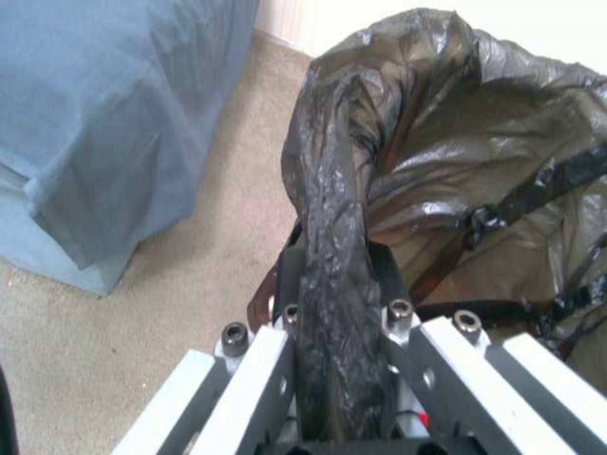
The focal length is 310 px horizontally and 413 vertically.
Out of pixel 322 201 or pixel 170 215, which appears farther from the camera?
pixel 170 215

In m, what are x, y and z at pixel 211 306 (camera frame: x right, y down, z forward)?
(-0.142, 0.091, 0.490)

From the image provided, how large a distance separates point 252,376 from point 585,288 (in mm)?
218

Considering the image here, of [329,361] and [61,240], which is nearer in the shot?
[329,361]

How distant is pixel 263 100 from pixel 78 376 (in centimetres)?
56.1

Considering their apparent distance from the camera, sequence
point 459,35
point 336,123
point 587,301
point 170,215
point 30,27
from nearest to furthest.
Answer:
point 336,123
point 459,35
point 587,301
point 30,27
point 170,215

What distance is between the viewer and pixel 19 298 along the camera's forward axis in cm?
42.0

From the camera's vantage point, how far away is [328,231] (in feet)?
0.347

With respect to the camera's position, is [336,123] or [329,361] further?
[336,123]

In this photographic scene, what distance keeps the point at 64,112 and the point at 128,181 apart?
0.321 feet

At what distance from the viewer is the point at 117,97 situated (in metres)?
0.274

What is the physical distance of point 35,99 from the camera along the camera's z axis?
0.755ft

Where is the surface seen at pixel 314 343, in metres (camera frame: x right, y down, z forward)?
(0.004, 0.027, 0.099)

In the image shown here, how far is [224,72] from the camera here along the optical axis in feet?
1.703

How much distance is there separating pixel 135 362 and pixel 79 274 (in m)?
0.121

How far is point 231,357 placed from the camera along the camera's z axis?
95 mm

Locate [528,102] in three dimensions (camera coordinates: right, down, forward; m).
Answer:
(0.126, -0.053, 0.169)

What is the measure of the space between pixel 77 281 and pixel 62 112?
0.266m

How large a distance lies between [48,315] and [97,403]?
121 millimetres

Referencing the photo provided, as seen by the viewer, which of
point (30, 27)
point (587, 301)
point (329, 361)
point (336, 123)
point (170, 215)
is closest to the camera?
point (329, 361)

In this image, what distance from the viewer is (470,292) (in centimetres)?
21.3

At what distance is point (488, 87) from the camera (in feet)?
0.530

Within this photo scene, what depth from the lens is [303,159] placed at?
0.404ft
